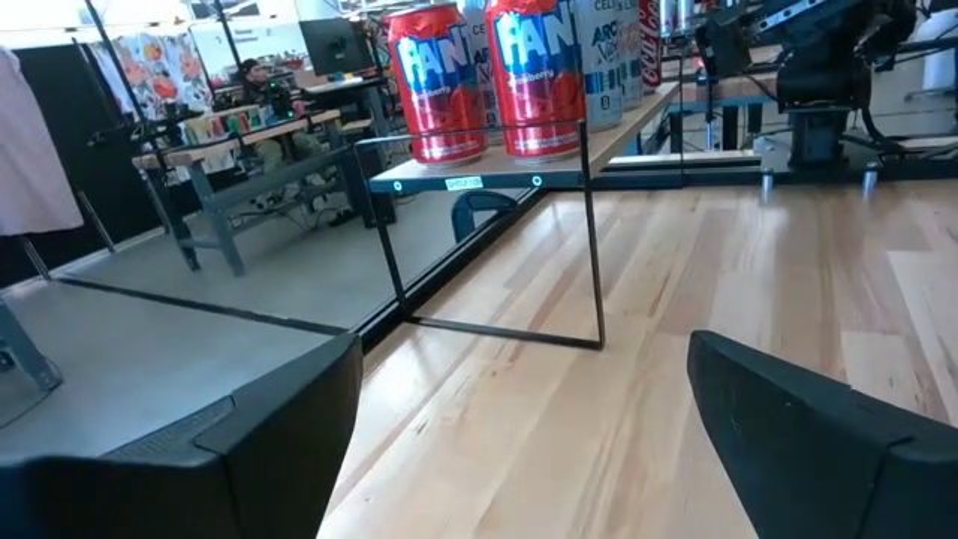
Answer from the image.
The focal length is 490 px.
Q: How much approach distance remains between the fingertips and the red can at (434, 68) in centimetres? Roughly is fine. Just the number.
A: 31
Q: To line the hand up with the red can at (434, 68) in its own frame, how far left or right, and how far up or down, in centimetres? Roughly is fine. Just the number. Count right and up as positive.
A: (-5, 8)
